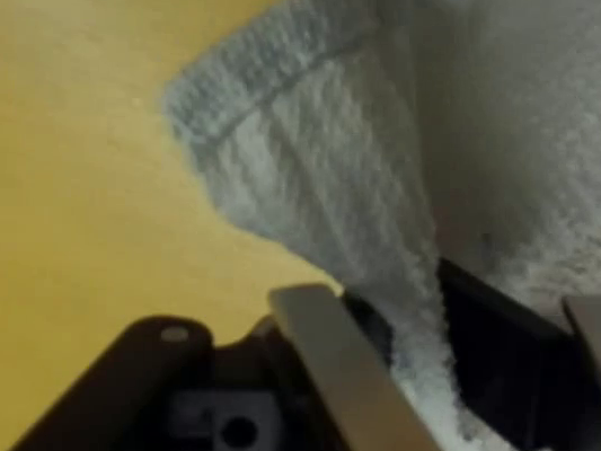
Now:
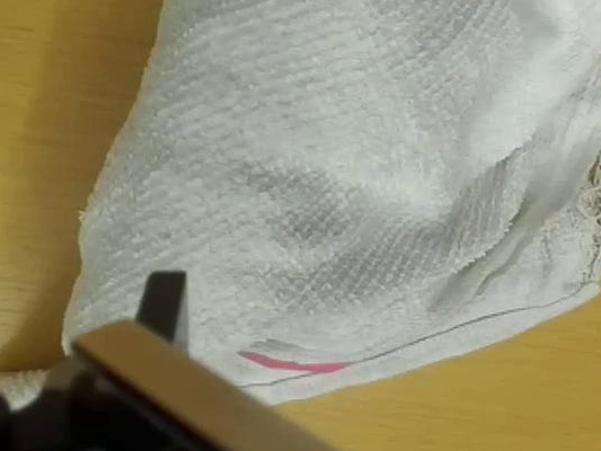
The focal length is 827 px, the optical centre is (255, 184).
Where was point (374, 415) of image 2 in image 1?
out of view
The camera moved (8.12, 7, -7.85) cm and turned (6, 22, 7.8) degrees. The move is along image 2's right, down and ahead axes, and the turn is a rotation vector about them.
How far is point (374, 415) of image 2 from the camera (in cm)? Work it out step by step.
Same point in image 1: out of view, so can't triangulate
Depth by eye ≈ 46.8 cm
